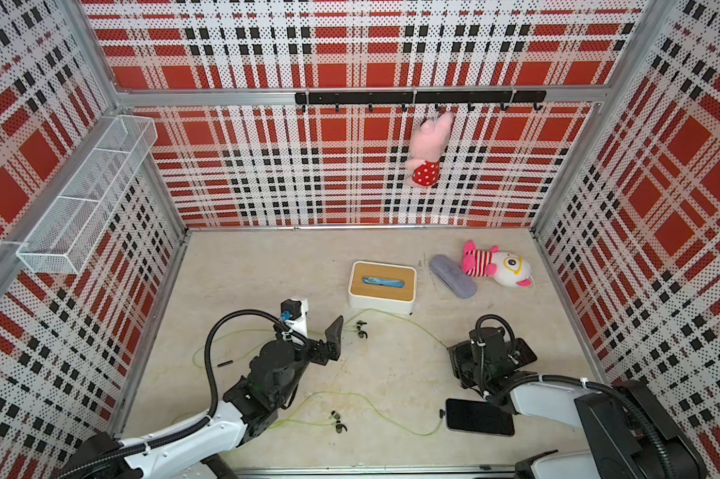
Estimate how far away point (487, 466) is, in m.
0.81
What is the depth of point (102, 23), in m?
0.80
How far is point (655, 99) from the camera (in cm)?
80.6
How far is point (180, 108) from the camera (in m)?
0.95
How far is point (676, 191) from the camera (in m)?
0.76
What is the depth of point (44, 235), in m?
0.67
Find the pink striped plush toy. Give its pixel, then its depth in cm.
(509, 269), 102.5 cm
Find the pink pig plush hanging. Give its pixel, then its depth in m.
(427, 140), 0.933 m
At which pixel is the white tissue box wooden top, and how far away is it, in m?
(373, 286), 1.063 m
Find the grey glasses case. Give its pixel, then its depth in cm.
(447, 270), 108.6 cm
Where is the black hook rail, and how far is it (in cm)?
(503, 97), 89.5 cm
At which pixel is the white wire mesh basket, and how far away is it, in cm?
(58, 242), 69.4 cm
